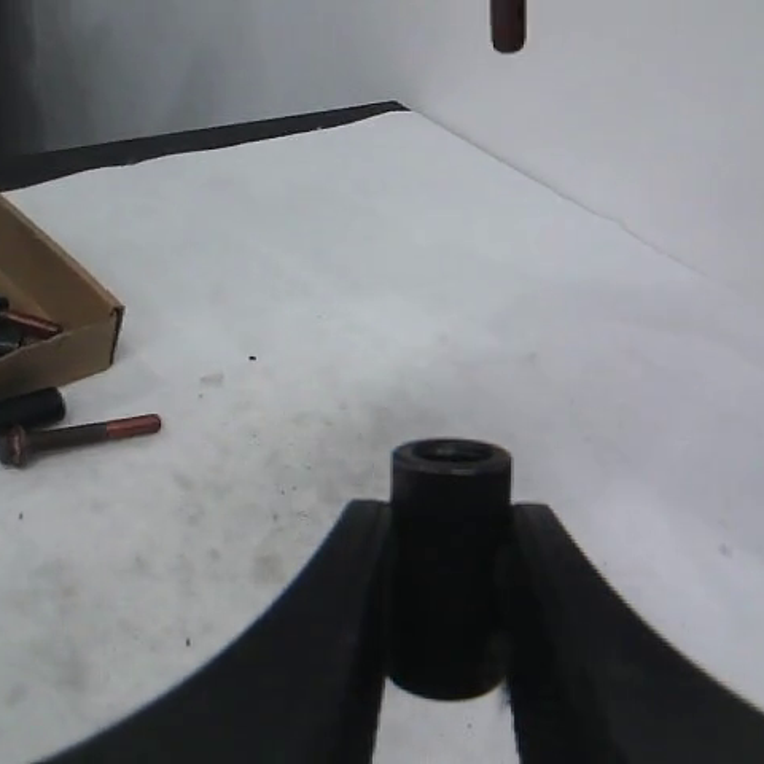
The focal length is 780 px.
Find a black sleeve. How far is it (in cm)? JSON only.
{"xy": [451, 589], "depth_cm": 10.8}
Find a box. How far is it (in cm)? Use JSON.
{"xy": [80, 295], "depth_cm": 43.0}
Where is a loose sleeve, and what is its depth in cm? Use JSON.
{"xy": [21, 411], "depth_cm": 37.7}
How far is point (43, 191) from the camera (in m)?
0.558
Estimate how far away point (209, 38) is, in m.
1.057
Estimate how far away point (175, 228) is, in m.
0.570
